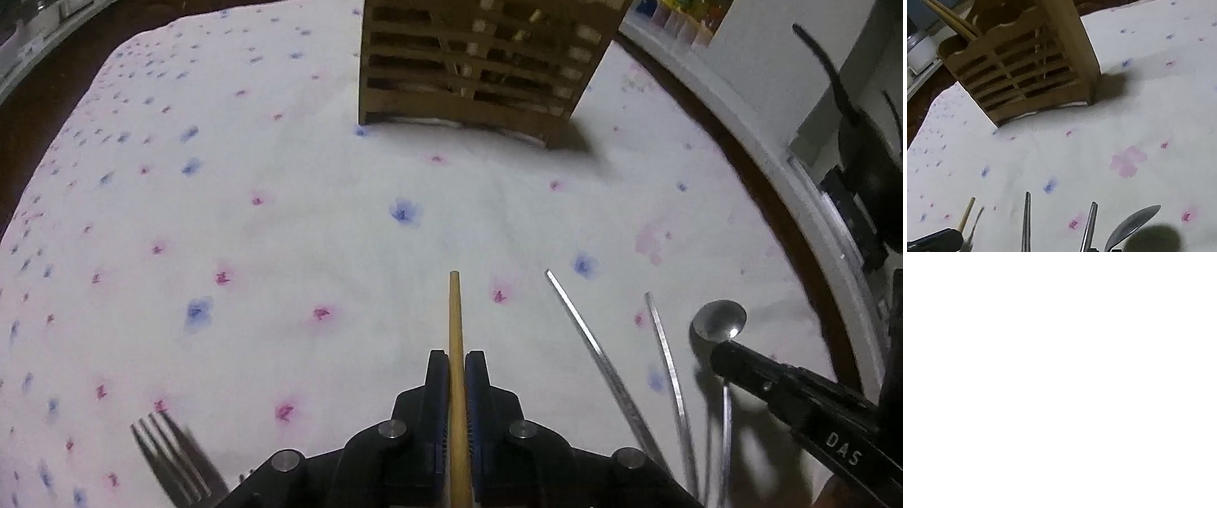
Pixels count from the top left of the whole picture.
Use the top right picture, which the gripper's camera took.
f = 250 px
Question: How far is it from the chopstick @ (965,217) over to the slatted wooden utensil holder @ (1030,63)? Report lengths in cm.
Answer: roughly 16.6 centimeters

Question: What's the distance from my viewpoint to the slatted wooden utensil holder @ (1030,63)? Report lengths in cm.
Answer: roughly 25.4 centimeters

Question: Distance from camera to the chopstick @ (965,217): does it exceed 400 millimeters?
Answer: nope

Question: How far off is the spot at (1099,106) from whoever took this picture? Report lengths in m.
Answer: roughly 0.252 meters

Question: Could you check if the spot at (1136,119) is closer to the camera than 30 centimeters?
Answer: yep

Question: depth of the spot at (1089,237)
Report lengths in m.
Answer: roughly 0.146 meters

